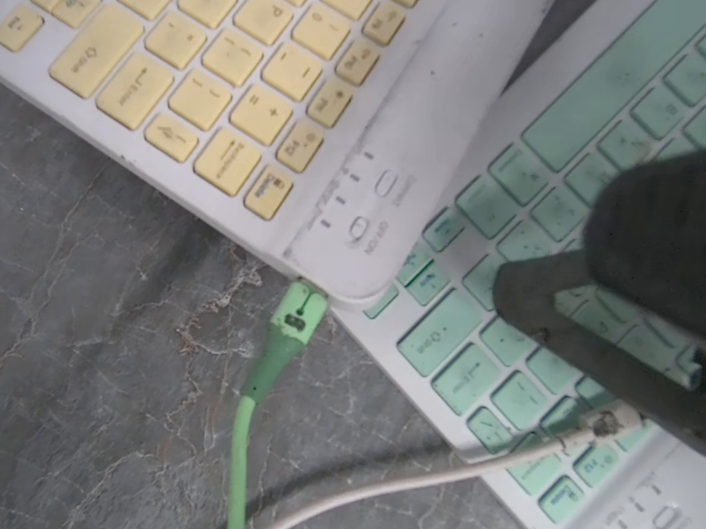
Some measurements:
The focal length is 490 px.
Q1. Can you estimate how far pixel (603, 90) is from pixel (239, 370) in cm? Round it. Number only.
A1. 16

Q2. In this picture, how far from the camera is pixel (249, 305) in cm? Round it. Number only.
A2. 17

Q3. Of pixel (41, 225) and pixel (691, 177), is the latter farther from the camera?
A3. no

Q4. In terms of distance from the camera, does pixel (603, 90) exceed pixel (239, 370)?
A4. yes

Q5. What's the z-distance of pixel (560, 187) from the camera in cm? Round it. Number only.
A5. 20

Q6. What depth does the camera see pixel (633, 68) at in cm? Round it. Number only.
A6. 21

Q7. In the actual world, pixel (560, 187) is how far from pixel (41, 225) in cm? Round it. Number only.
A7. 19

